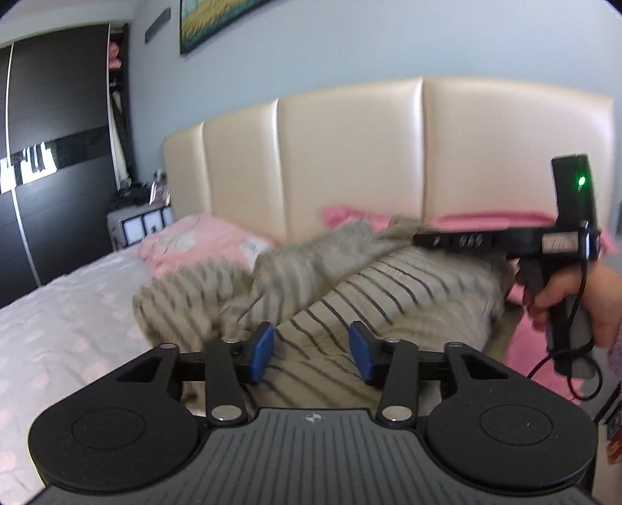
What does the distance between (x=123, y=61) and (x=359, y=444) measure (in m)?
2.682

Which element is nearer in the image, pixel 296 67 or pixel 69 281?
pixel 296 67

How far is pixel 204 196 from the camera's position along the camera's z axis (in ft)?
3.929

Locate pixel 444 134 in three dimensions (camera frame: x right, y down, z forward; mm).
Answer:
(280, -267, 537)

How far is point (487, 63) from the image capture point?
47.7 centimetres

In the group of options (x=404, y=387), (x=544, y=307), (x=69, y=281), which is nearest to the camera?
(x=404, y=387)

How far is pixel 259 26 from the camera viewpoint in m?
0.814

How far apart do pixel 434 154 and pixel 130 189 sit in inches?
77.35

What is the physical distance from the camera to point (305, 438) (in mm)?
53

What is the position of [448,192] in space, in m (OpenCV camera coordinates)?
(0.299, -0.147, 0.582)

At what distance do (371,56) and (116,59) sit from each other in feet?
7.139

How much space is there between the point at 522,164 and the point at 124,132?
2.410m

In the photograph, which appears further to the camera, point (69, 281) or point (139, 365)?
point (69, 281)

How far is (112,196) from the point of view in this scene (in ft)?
5.810

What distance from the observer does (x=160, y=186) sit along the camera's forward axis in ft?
4.981

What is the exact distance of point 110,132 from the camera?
5.414 feet

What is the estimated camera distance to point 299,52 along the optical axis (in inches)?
30.42

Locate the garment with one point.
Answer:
(389, 279)
